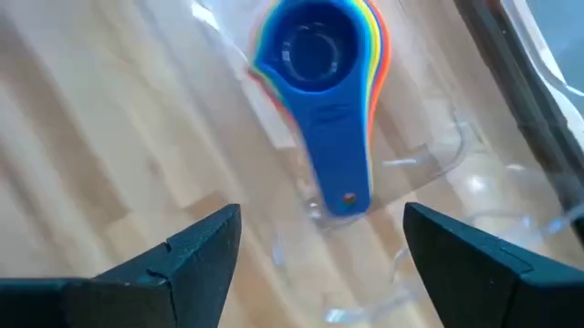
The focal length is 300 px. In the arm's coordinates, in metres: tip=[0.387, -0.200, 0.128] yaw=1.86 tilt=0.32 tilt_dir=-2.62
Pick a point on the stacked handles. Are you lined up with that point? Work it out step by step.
Stacked handles: at (339, 156)
Where the gripper would land: (323, 190)
Gap right in the picture ≈ 0.008 m
Gap up in the picture ≈ 0.021 m
Picture right, in the arm's axes = (cos(yaw), sin(yaw)) = (cos(1.86), sin(1.86)) = (-0.285, 0.958)
Picture up, in the arm's axes = (-sin(yaw), cos(yaw)) = (-0.958, -0.285)
Move = gap right × picture right + gap up × picture up = 0.008 × (-0.285, 0.958) + 0.021 × (-0.958, -0.285) = (-0.022, 0.002) m
New position = tip + move = (0.387, -0.200) + (-0.022, 0.002) = (0.365, -0.198) m
Distance to move = √((-0.022)² + 0.002²) = 0.022 m
Lined up (within 0.02 m)? 0.022 ≥ 0.02, so no
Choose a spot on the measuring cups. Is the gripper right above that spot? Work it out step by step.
Measuring cups: at (314, 55)
Where the gripper would land: (323, 190)
Gap right in the picture ≈ -0.007 m
Gap up in the picture ≈ 0.076 m
Picture right, in the arm's axes = (cos(yaw), sin(yaw)) = (cos(1.86), sin(1.86)) = (-0.285, 0.958)
Picture up, in the arm's axes = (-sin(yaw), cos(yaw)) = (-0.958, -0.285)
Move = gap right × picture right + gap up × picture up = -0.007 × (-0.285, 0.958) + 0.076 × (-0.958, -0.285) = (-0.071, -0.028) m
New position = tip + move = (0.387, -0.200) + (-0.071, -0.028) = (0.316, -0.228) m
Distance to move = √((-0.071)² + (-0.028)²) = 0.076 m
Lined up (within 0.02 m)? 0.076 ≥ 0.02, so no
